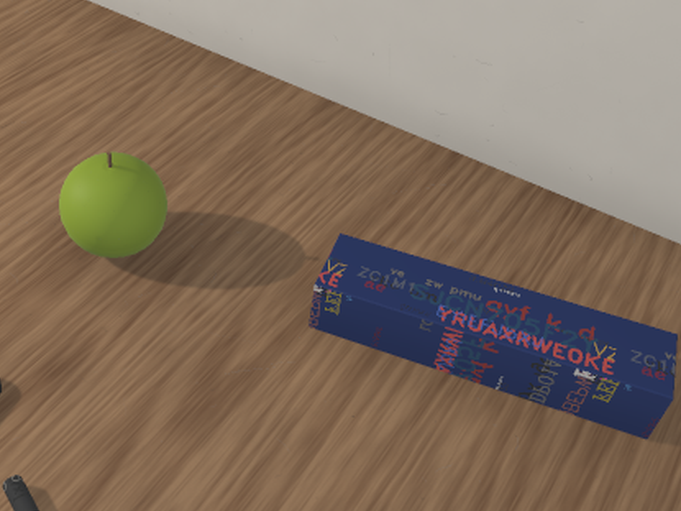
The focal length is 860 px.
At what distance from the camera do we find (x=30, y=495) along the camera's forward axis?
403 millimetres

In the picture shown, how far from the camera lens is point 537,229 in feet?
1.979

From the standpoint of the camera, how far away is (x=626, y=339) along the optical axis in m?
0.486

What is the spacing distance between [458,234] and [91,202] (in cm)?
24.6

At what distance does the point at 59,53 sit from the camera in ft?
2.297

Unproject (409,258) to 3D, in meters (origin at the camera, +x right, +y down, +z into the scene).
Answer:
(0.040, 0.002, 0.512)

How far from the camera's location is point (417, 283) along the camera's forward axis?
49.8 centimetres

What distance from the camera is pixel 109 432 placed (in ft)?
1.456

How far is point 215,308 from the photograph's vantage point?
51.6 cm

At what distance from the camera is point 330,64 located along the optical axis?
0.670 meters

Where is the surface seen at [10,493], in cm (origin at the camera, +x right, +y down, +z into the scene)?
(-16.0, 11.6, 40.1)
